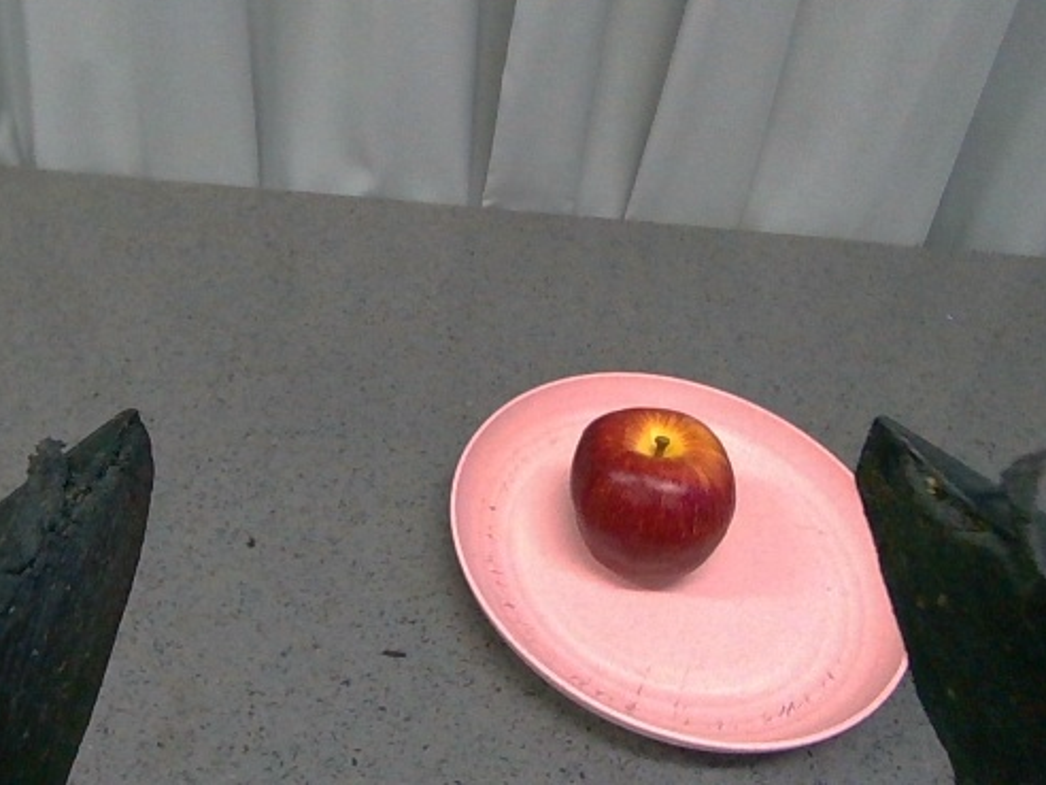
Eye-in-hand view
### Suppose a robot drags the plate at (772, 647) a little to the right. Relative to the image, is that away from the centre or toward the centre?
away from the centre

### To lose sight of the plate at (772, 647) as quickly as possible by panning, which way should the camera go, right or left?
left

